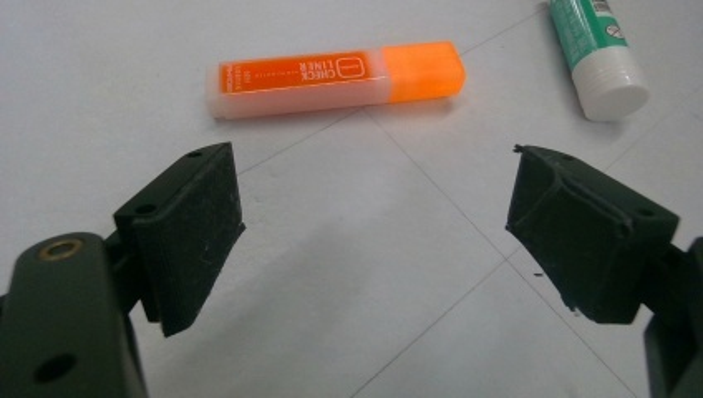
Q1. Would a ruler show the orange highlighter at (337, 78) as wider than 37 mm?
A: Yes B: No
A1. B: No

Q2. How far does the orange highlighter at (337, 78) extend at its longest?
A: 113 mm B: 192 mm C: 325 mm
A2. A: 113 mm

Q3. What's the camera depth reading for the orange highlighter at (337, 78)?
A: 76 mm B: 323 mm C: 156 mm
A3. C: 156 mm

